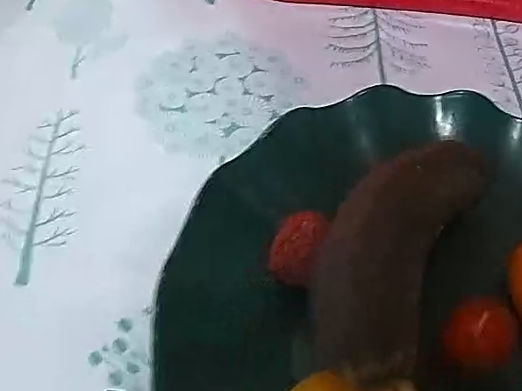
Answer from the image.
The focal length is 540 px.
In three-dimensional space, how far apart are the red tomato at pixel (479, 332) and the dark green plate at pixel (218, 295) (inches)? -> Around 3.8 inches, point to point.
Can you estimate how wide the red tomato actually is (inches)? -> Approximately 1.1 inches.
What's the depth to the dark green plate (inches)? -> Close to 7.7 inches.
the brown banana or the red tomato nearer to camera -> Should be the brown banana.
